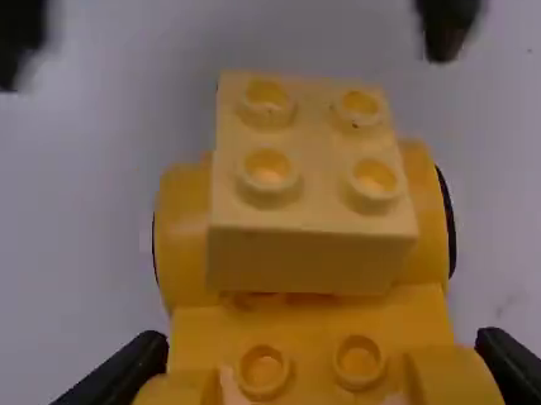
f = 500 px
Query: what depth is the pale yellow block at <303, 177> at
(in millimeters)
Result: Approximately 78 mm.
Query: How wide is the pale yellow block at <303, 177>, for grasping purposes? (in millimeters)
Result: My estimate is 30 mm.
